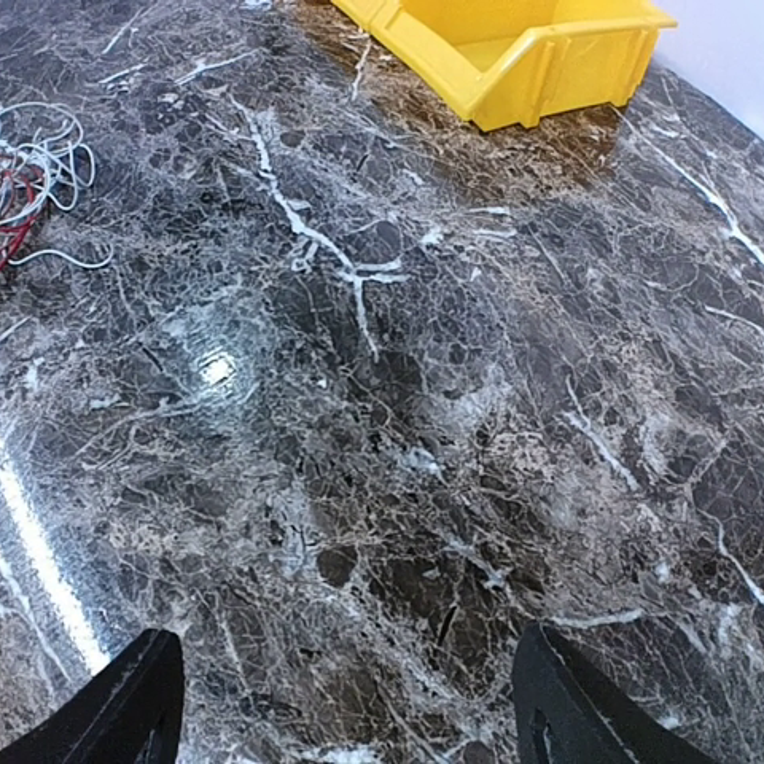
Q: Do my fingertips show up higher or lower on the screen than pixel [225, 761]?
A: higher
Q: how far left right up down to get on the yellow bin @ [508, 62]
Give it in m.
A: 0.088 right, 0.136 up
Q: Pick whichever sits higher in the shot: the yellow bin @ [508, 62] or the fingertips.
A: the yellow bin @ [508, 62]
